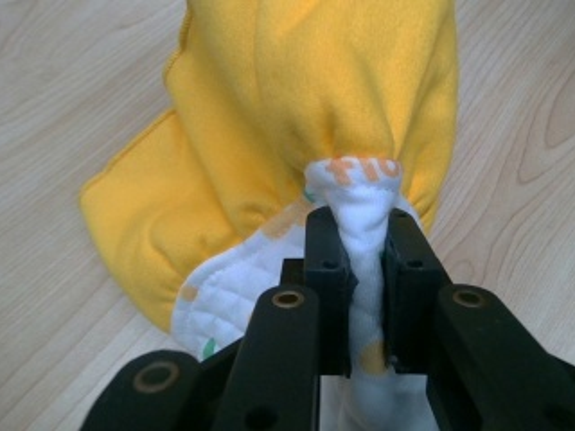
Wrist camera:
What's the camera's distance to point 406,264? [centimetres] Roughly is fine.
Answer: 7 centimetres.
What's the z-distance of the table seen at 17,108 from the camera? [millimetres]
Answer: 213 millimetres.
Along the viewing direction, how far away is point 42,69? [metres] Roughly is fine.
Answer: 0.22 metres.
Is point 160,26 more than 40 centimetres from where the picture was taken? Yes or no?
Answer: No.
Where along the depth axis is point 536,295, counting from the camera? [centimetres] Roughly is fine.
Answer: 18 centimetres.
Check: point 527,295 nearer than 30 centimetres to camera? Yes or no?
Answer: Yes.
